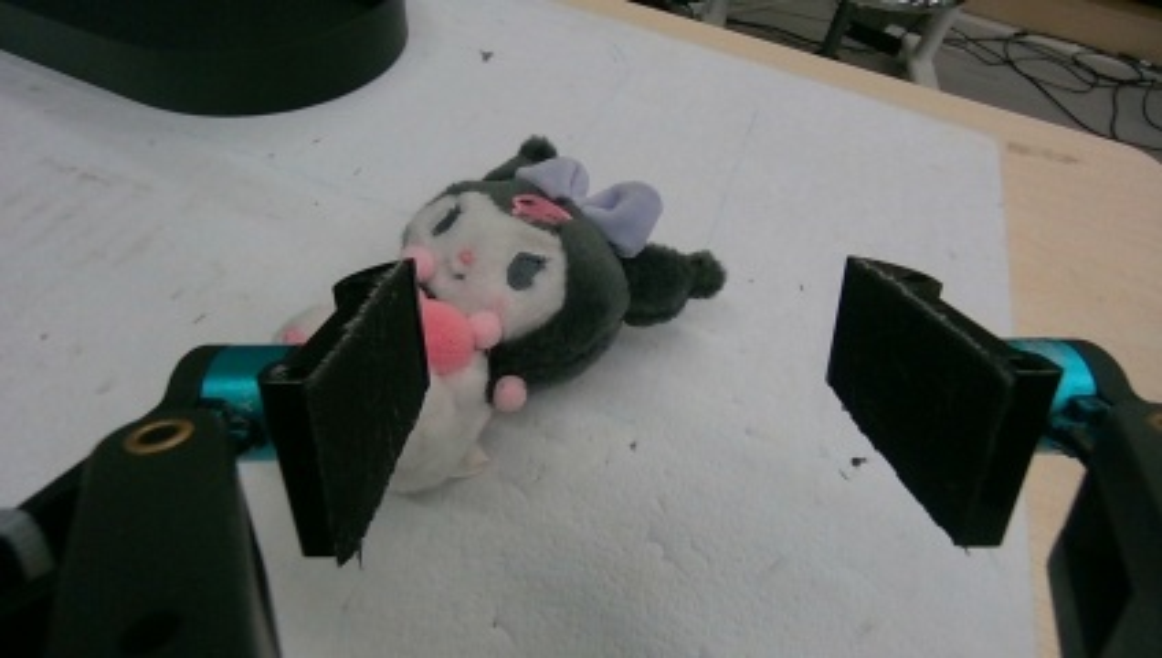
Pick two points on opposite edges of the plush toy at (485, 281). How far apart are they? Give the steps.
Actual size ≈ 6.5 cm
Endpoints: (427, 203), (558, 379)
Size in pixels = √((558 − 427)² + (379 − 203)²) = 219 px
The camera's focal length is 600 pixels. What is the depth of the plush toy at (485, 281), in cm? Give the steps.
Distance from the camera = focal length × actual size / size in pixels = 600 × 6.5 / 219 = 17.8 cm
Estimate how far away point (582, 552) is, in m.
0.16
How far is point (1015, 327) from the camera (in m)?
0.23
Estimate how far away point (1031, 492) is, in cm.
18.8
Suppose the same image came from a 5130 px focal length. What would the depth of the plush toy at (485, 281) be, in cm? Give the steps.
Distance from the camera = focal length × actual size / size in pixels = 5130 × 6.5 / 219 = 152.3 cm
